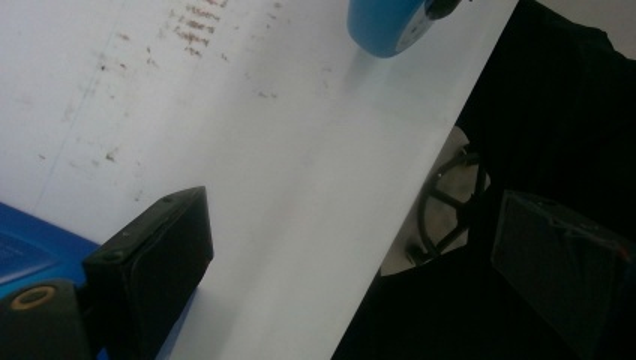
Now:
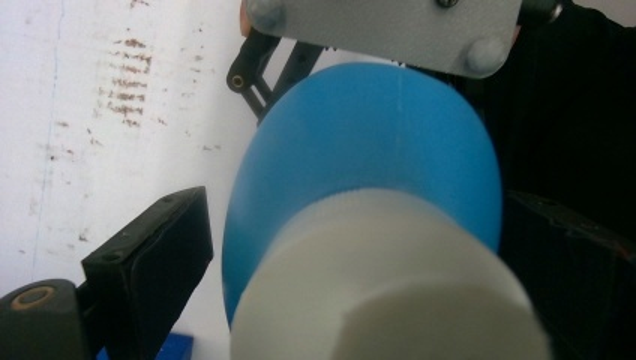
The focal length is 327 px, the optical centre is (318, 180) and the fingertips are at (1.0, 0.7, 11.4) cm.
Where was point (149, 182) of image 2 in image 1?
[194, 116]
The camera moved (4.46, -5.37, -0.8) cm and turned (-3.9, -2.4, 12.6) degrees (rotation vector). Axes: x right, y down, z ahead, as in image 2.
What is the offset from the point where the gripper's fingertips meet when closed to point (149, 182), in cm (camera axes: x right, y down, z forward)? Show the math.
In image 1: (194, 116)
Lens distortion: small
With the camera's turn undone = (194, 116) rotated by (3.9, 2.4, -12.6) degrees = (195, 121)
Shift in y = 121 - 182 = -61 px
Pixels from centre = 121 - 180 = -59 px
Depth = (focal length * move down - pixels from centre * move ahead) / shift = (327 * (-5.37) - (-59) * (-0.8)) / (-61) = (-1755.99 - 47.2) / (-61) = -1803.19 / (-61) = 29.6 cm
Right of the camera ~ -15.4 cm
Down from the camera ~ 0.2 cm
From the fingertips = (right, down, depth) - fingertips = (-15.4, 0.2, 29.6) - (1.0, 0.7, 11.4) = (-16.4, -0.5, 18.2) cm
Between the fingers? no
